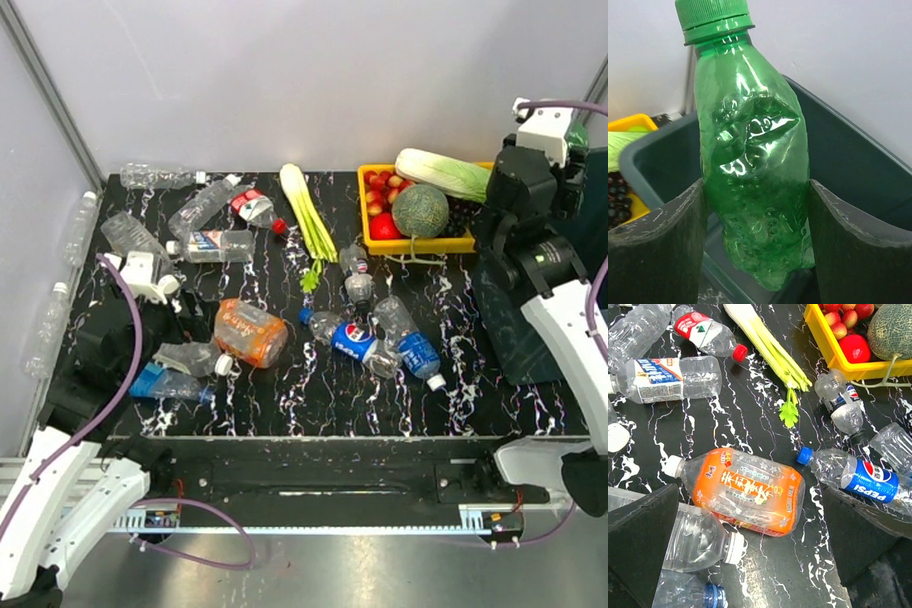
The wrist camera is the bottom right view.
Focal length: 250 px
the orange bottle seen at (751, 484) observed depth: 13 in
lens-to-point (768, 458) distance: 18 in
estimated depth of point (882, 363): 21 in
